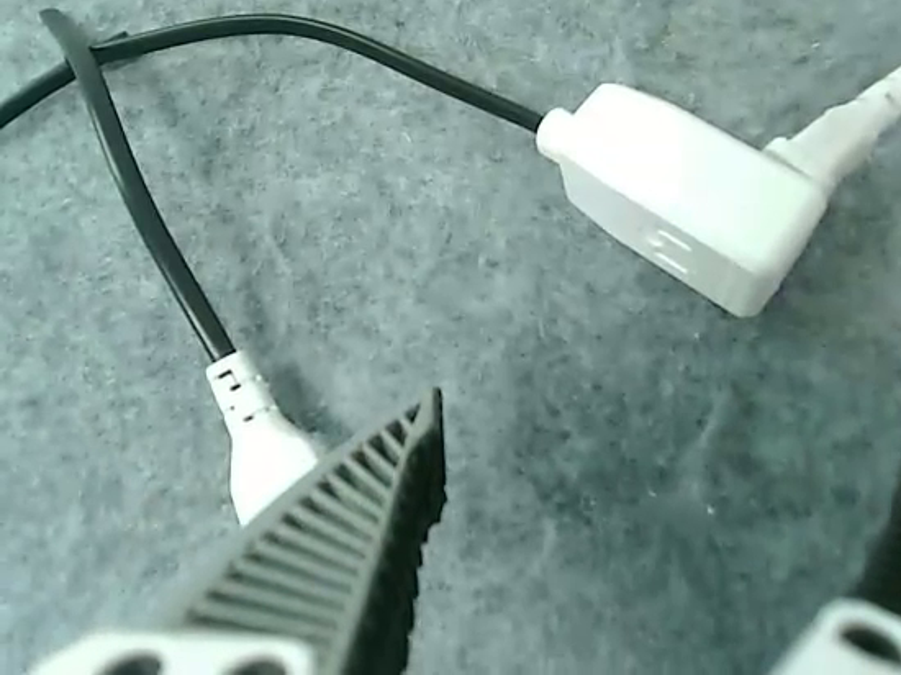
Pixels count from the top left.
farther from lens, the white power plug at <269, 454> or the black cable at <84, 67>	The black cable
